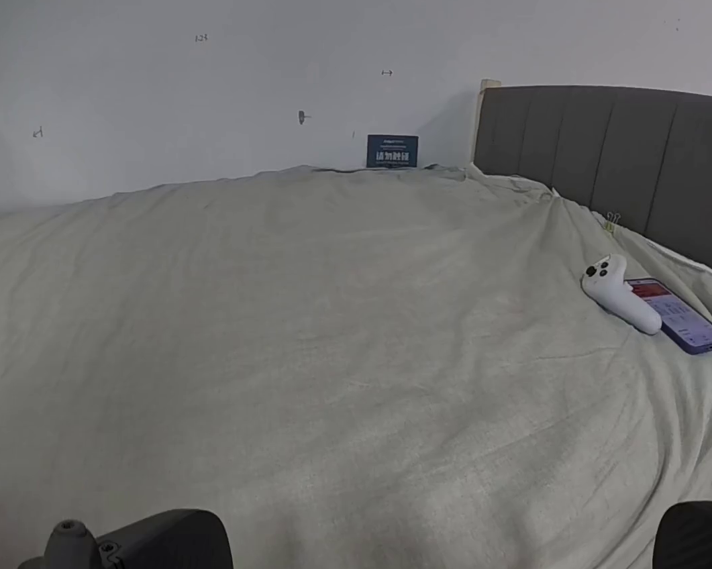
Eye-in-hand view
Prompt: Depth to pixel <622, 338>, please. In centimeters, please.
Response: 31.7

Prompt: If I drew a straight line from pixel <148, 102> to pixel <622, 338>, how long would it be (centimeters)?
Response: 136.5

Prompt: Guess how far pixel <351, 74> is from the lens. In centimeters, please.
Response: 113.8

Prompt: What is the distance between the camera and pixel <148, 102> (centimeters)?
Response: 105.5

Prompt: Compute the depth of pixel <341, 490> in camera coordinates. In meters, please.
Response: 0.200

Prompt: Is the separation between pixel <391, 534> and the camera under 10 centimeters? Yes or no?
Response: no

